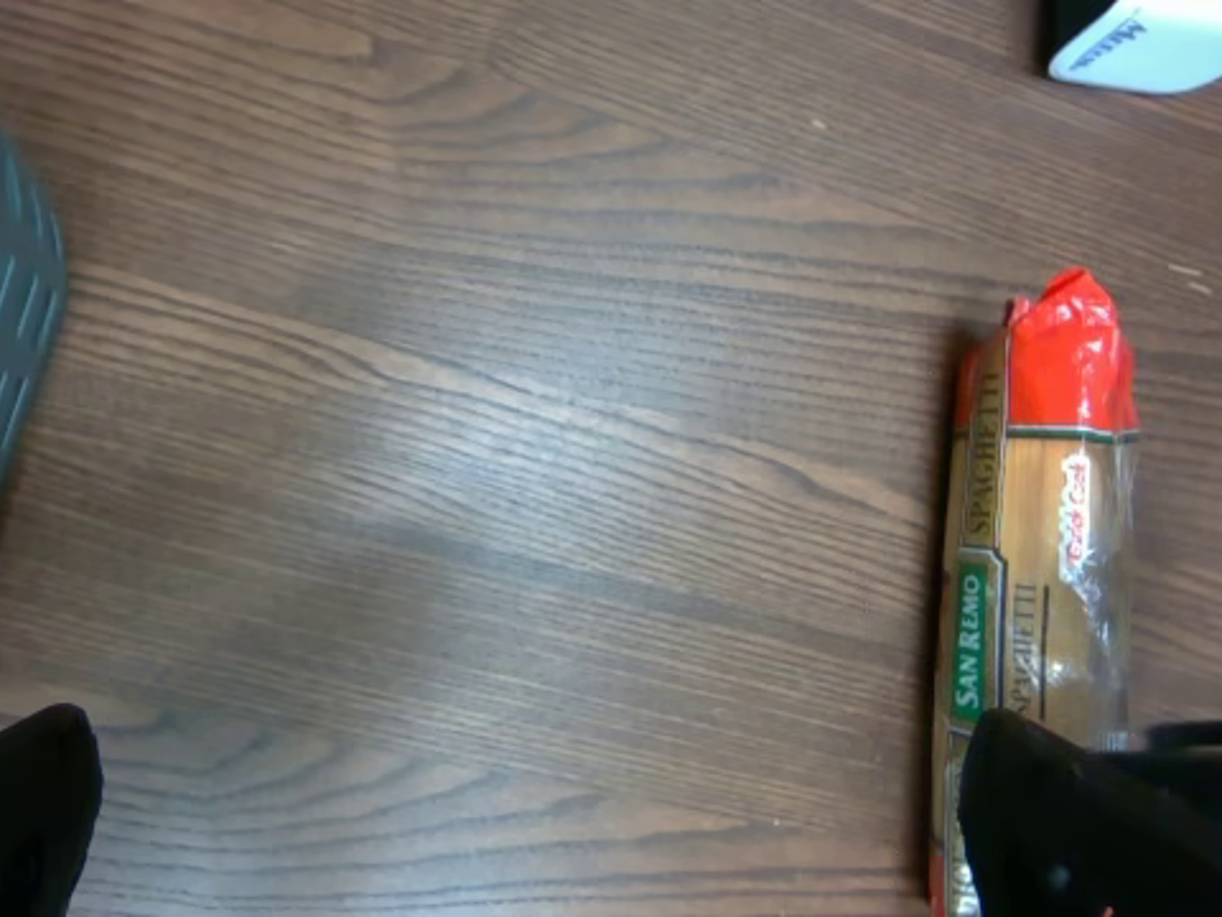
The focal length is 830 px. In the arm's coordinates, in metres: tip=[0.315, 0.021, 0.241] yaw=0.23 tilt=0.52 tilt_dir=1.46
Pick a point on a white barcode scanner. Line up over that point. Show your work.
White barcode scanner: pixel (1141, 47)
Going straight down, the gripper lands at: (403, 560)
Offset right in the image ≈ 0.323 m
Offset up in the image ≈ 0.231 m
Image right, in the arm's axes = (cos(yaw), sin(yaw)) = (cos(0.23), sin(0.23)) = (0.974, 0.228)
Image up, in the arm's axes = (-sin(yaw), cos(yaw)) = (-0.228, 0.974)
Move = offset right × image right + offset up × image up = 0.323 × (0.974, 0.228) + 0.231 × (-0.228, 0.974) = (0.262, 0.299) m
Goal = tip + move = (0.315, 0.021) + (0.262, 0.299) = (0.577, 0.320) m
Length of the move = √(0.262² + 0.299²) = 0.398 m
Lined up already (within 0.02 m)? 0.398 ≥ 0.02, so no
